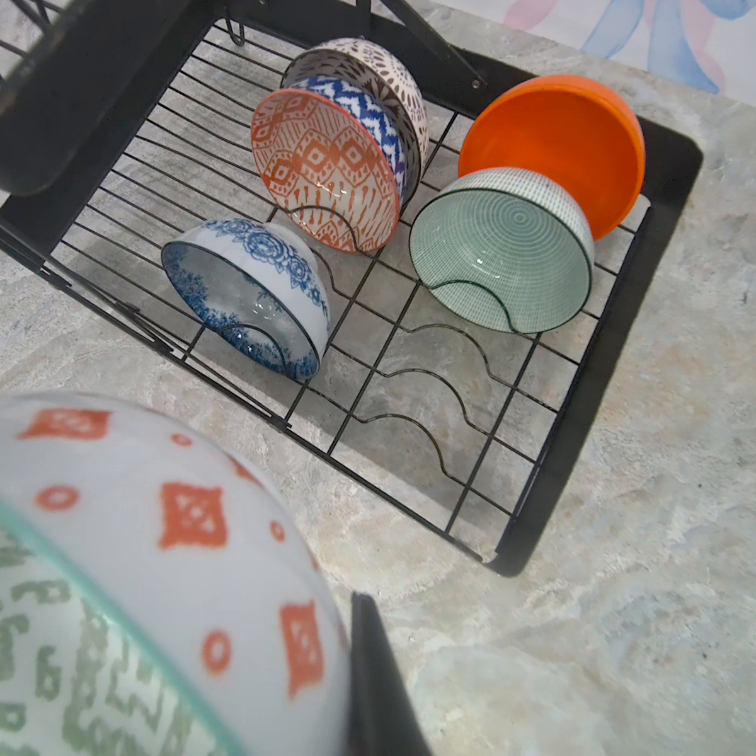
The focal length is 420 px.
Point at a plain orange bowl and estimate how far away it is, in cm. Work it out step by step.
Position in the image: (562, 130)
Endpoints: (485, 108), (642, 181)
Apparent span = sqrt((642 - 485)^2 + (181 - 108)^2) = 173 px
Real span: about 10.1 cm
Depth = focal length * real span / apparent span = 420 * 10.1 / 173 = 24.5 cm
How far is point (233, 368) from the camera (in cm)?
33.5
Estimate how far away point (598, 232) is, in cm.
28.7
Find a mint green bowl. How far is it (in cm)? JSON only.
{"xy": [499, 237], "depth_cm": 27.8}
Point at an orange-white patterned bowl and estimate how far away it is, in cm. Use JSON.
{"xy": [75, 565], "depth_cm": 4.5}
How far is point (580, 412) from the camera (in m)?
0.25
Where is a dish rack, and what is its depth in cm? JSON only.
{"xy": [448, 411], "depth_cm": 31.3}
